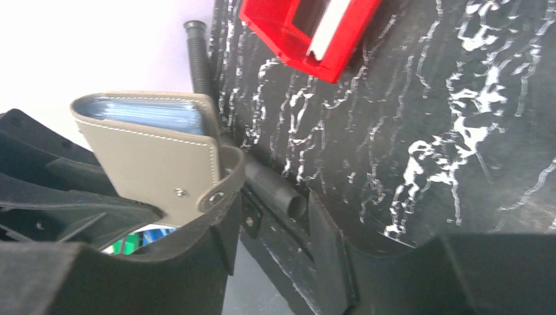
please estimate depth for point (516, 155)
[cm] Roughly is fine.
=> Around 24 centimeters.
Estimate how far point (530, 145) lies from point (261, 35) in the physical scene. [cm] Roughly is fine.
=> 31 centimeters
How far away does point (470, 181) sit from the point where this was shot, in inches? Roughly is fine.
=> Looks like 10 inches.
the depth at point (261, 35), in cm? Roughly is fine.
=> 38 centimeters or so.
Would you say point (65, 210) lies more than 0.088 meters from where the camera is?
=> Yes.
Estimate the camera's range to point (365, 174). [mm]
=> 360 millimeters from the camera.
